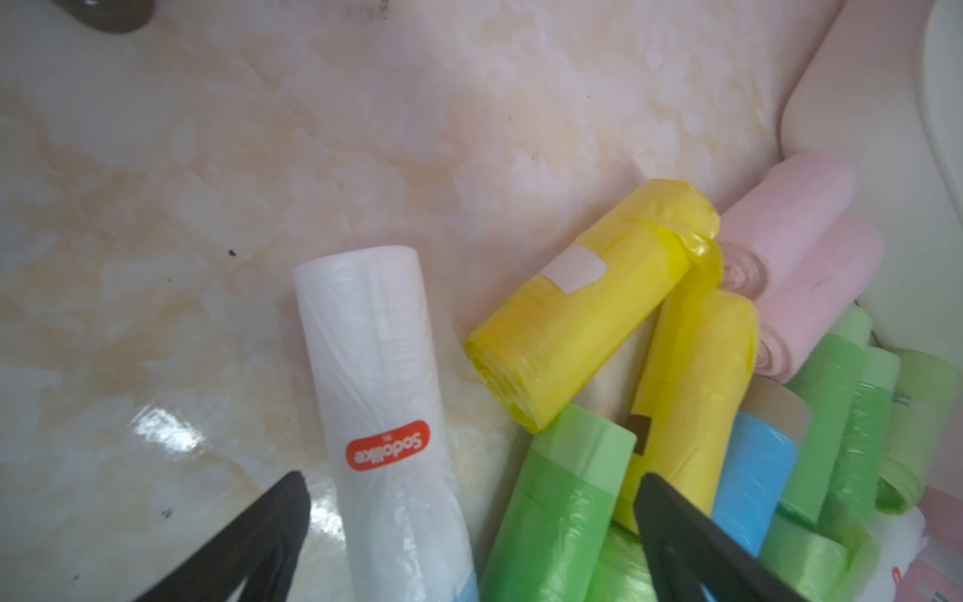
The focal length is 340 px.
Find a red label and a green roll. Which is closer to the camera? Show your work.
Red label: pixel (388, 446), depth ~ 11.1 cm
Green roll: pixel (563, 501), depth ~ 14.0 cm
Depths: 11.1 < 14.0
Answer: red label
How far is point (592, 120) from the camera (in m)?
0.200
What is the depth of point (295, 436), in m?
0.137
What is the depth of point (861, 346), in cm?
23.2
